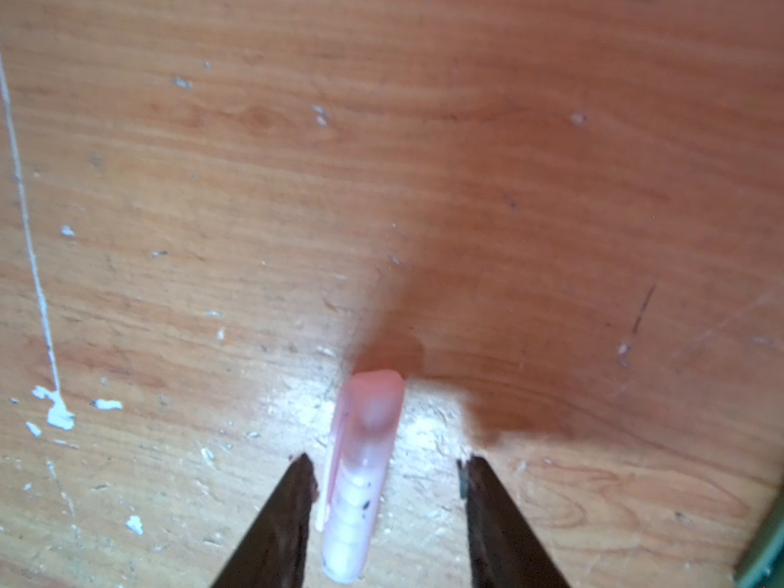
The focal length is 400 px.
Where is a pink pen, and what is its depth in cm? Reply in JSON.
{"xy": [368, 407], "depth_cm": 9.7}
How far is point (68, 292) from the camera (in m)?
0.121
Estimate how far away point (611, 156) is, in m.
0.086
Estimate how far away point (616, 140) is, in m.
0.085
